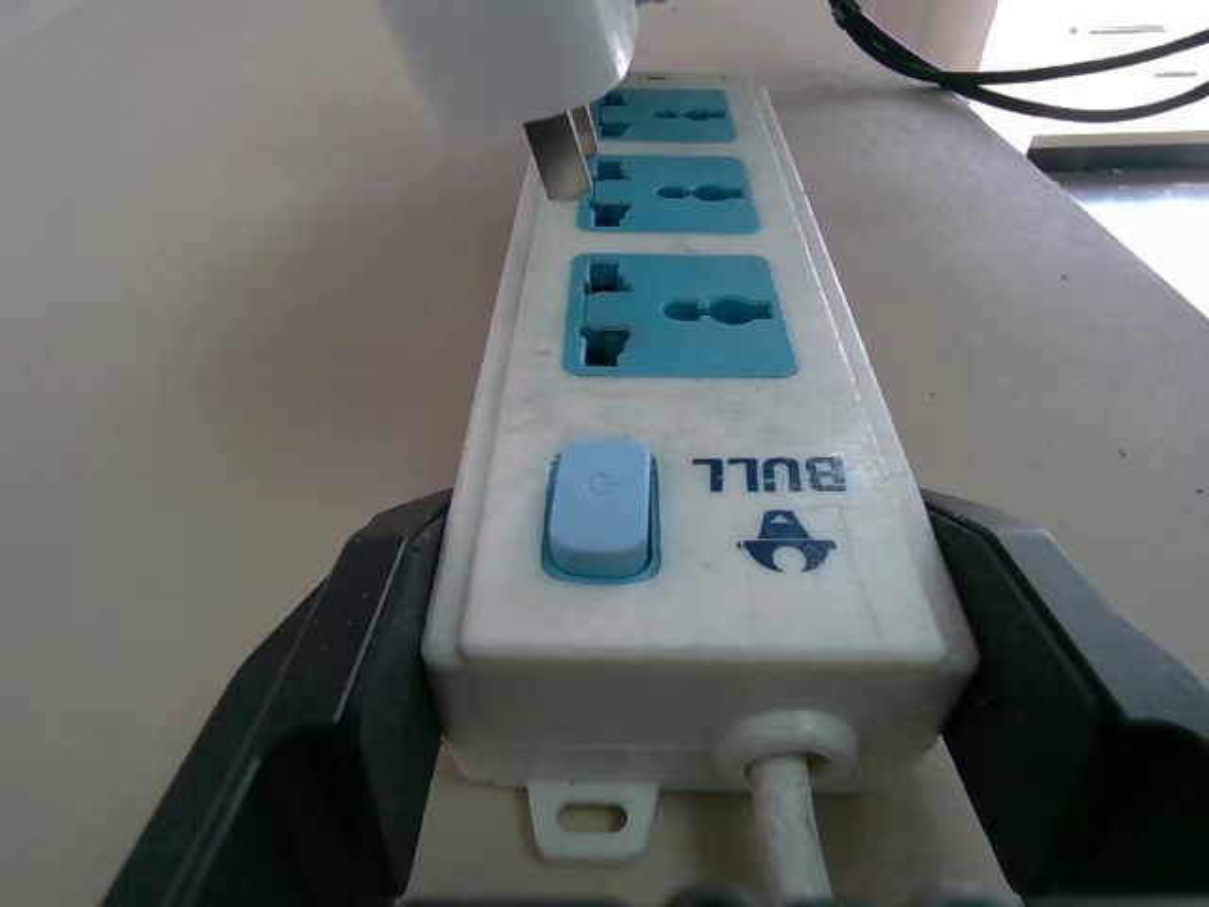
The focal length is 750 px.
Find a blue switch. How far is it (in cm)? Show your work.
Position in the image: (597, 530)
Edge pixels: (551, 508), (651, 510)
Apparent size = sqrt((651 - 551)^2 + (510 - 508)^2) = 100 px
Actual size: about 1.1 cm
Distance from the camera = focal length * actual size / apparent size = 750 * 1.1 / 100 = 8.3 cm
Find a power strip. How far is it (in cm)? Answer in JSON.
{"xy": [694, 586], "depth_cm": 7.9}
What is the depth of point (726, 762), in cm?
8.4
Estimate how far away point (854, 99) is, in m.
0.286
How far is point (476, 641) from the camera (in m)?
0.074
